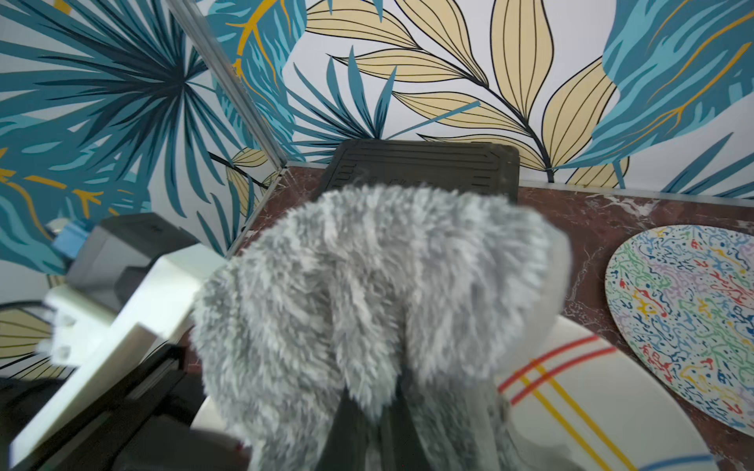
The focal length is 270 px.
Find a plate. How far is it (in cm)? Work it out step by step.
Location: (679, 277)
Edge pixels: (679, 225), (679, 395)
Size in pixels = 395 - 225 = 170 px
Real size ≈ 23.1 cm
Depth = focal length × real size / size in pixels = 270 × 23.1 / 170 = 36.7 cm
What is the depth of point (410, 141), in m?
0.541
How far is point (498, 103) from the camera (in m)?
0.447
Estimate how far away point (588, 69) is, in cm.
37.2
